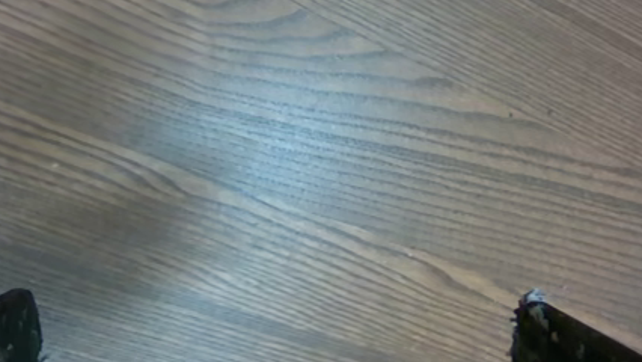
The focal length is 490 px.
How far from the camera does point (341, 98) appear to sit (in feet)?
1.05

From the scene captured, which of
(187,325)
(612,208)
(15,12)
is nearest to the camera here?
(15,12)

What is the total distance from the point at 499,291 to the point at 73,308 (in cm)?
28.8

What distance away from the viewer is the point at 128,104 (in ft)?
0.91

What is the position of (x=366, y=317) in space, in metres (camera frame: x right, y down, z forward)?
(0.030, 0.091, 0.337)

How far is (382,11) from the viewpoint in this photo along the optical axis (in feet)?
1.07

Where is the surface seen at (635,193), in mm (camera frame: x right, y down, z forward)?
(249, 9, 408)

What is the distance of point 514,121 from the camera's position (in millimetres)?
367

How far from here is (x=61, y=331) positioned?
0.28 metres

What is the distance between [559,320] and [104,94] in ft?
0.85

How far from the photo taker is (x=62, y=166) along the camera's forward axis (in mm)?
269

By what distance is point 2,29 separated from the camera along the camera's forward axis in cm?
25.3

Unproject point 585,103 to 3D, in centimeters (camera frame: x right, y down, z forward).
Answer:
(20.2, -6.0, 38.7)

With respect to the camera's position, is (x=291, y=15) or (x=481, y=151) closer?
(x=291, y=15)

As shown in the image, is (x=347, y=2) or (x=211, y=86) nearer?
(x=211, y=86)

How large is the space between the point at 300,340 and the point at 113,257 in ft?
0.42

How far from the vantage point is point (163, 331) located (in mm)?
294

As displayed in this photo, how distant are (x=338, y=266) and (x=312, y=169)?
0.07 m

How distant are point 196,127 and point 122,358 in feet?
0.47

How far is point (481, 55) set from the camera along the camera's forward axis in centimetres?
35.4

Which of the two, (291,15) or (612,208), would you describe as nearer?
(291,15)

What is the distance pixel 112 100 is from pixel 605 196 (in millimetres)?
368

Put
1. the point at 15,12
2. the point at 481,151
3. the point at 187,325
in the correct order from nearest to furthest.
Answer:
the point at 15,12
the point at 187,325
the point at 481,151
